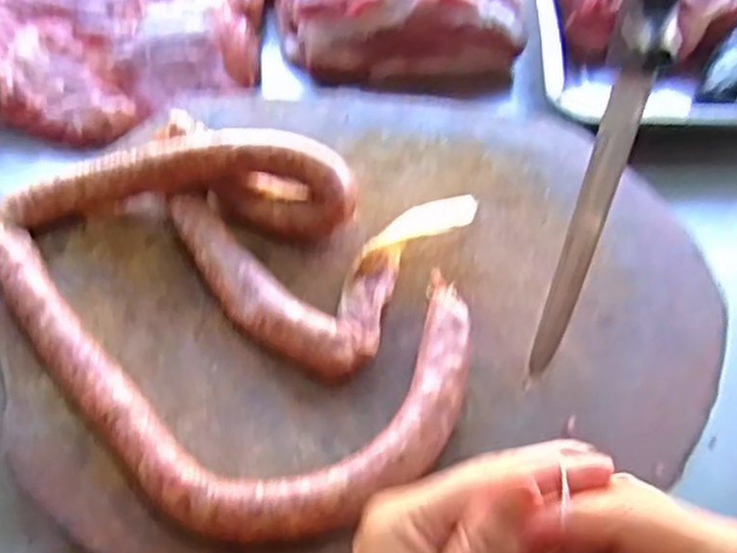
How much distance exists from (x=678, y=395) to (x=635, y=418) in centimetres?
3.3

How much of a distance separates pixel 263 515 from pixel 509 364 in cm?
18.3

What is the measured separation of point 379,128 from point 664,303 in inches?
9.37

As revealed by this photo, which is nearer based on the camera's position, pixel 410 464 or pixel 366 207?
pixel 410 464

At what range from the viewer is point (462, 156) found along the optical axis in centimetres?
57.0

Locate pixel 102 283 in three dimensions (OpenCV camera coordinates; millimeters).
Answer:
(-177, 5, 490)

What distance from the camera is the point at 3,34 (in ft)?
2.282

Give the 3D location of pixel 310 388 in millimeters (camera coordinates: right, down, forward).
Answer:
(-36, 69, 451)

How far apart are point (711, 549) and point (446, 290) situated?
0.253 metres

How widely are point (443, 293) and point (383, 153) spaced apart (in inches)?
5.56

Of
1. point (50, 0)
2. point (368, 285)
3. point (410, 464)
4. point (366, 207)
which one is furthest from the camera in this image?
point (50, 0)

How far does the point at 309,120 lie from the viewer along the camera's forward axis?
57.6 cm

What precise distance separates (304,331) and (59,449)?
15.9 cm

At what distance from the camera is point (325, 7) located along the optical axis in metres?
0.729

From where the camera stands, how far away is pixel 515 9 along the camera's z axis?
732 mm

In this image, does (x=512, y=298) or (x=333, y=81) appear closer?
(x=512, y=298)

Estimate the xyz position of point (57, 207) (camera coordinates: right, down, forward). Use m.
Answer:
(-0.210, -0.045, 0.501)

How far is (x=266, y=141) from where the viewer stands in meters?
0.495

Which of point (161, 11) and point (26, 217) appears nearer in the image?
point (26, 217)

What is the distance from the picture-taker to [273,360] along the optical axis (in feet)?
1.506

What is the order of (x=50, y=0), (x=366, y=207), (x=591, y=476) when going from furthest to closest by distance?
1. (x=50, y=0)
2. (x=366, y=207)
3. (x=591, y=476)

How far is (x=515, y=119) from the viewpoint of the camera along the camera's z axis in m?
0.610

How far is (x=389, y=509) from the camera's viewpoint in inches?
10.66
